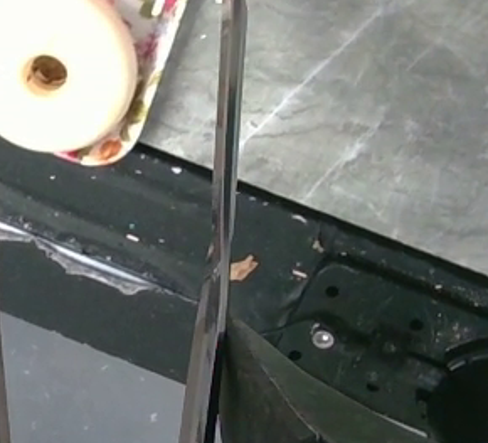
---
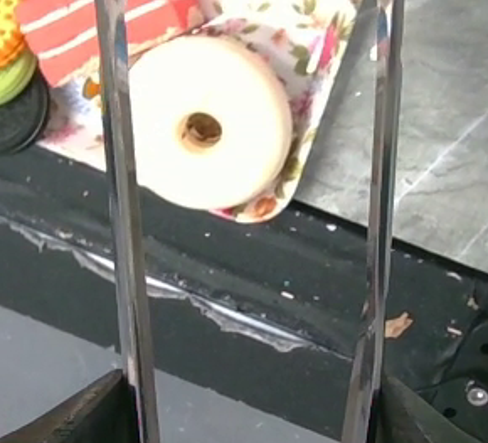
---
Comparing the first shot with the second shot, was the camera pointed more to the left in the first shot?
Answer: no
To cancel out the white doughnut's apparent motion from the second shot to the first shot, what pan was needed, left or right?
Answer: left
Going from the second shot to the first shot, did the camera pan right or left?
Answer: right
